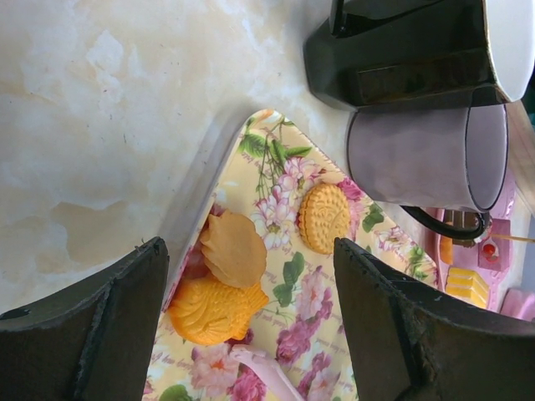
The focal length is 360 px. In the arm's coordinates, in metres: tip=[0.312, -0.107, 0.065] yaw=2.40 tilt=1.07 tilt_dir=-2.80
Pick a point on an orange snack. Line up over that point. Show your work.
Orange snack: at (213, 308)
Spot straight below the gripper: (206, 241)
Gap right in the picture ≈ 0.005 m
Gap up in the picture ≈ -0.033 m
Picture right, in the arm's axes = (cos(yaw), sin(yaw)) = (cos(2.40), sin(2.40)) = (-0.737, 0.675)
Picture up, in the arm's axes = (-sin(yaw), cos(yaw)) = (-0.675, -0.737)
Move = gap right · picture right + gap up · picture up = 0.005 · (-0.737, 0.675) + (-0.033) · (-0.675, -0.737) = (0.019, 0.028) m
Goal = tip + move = (0.312, -0.107) + (0.019, 0.028) = (0.331, -0.079) m
Distance to move = √(0.019² + 0.028²) = 0.034 m
Lined up to begin with (within 0.02 m)? 0.034 ≥ 0.02, so no
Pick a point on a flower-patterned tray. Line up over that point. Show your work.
Flower-patterned tray: at (277, 164)
Spot straight below the gripper: (206, 241)
Gap right in the picture ≈ 0.063 m
Gap up in the picture ≈ 0.043 m
Picture right, in the arm's axes = (cos(yaw), sin(yaw)) = (cos(2.40), sin(2.40)) = (-0.737, 0.675)
Picture up, in the arm's axes = (-sin(yaw), cos(yaw)) = (-0.675, -0.737)
Move = gap right · picture right + gap up · picture up = 0.063 · (-0.737, 0.675) + 0.043 · (-0.675, -0.737) = (-0.075, 0.011) m
Goal = tip + move = (0.312, -0.107) + (-0.075, 0.011) = (0.237, -0.096) m
Distance to move = √((-0.075)² + 0.011²) = 0.076 m
Lined up to begin with (within 0.02 m)? 0.076 ≥ 0.02, so no
